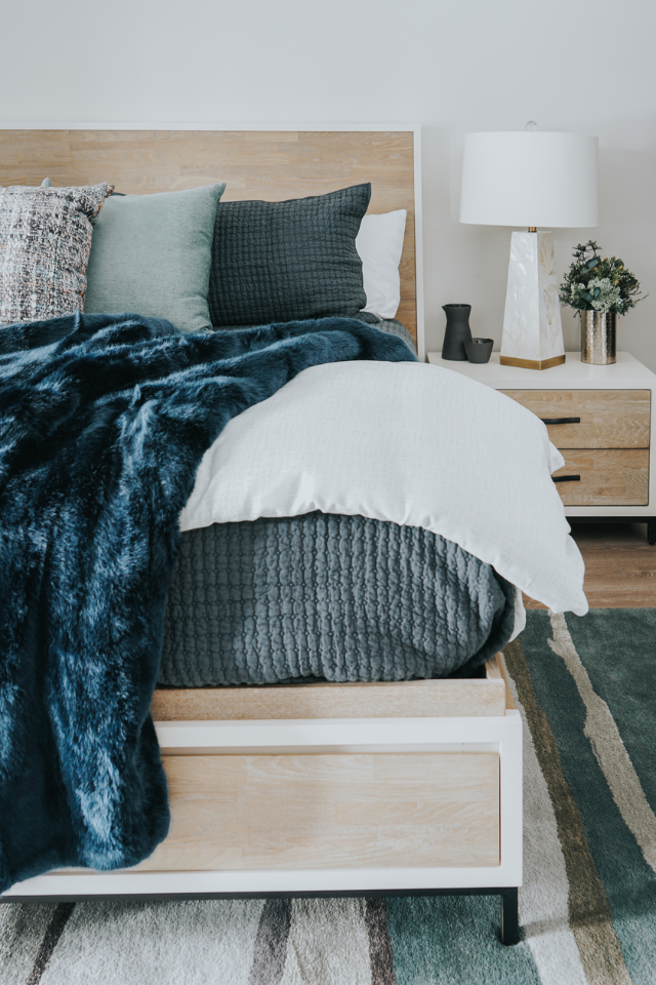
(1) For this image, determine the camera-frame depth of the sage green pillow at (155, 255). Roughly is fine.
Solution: Somewhere near 2.9 m.
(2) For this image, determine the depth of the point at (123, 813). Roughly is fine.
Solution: Somewhere near 1.9 m.
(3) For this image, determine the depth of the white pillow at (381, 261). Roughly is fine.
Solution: Somewhere near 3.4 m.
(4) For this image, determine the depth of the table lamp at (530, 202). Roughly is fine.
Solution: Somewhere near 3.2 m.
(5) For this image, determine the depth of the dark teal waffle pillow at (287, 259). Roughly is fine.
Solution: Somewhere near 3.1 m.
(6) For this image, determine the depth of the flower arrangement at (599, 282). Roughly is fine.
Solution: Somewhere near 3.4 m.
